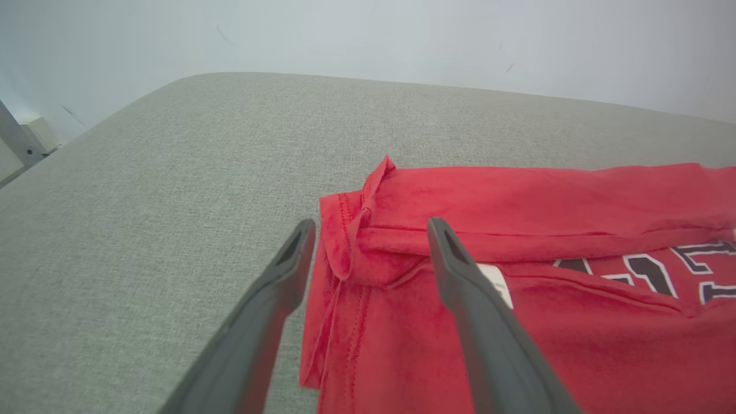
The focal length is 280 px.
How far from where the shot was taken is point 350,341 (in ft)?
0.46

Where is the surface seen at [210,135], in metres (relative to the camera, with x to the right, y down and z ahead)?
(-0.151, -0.080, 0.262)

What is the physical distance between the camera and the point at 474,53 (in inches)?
22.11

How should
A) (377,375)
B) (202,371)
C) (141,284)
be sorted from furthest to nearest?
(141,284) → (377,375) → (202,371)

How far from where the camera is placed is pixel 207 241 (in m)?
0.18

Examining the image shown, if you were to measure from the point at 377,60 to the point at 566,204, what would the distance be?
0.52 meters

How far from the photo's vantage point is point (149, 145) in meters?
0.25

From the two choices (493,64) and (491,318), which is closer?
(491,318)

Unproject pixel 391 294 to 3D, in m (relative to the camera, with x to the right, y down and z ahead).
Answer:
(0.012, 0.042, 0.157)

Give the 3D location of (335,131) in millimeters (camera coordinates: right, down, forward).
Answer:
(-33, -85, 270)

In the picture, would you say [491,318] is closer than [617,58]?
Yes

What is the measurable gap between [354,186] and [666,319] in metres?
0.20

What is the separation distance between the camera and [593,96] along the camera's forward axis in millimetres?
595

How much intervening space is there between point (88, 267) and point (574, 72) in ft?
2.62

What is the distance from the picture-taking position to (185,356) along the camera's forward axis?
137 millimetres

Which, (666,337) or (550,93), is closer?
(666,337)

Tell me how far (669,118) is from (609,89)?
0.818ft

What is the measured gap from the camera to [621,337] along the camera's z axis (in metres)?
0.14

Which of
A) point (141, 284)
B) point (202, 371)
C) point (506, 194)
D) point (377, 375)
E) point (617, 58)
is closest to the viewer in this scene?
point (202, 371)

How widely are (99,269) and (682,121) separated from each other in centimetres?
68.3

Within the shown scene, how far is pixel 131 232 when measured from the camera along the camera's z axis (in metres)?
0.18

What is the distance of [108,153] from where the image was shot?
24.7 cm

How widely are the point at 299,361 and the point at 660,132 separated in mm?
489
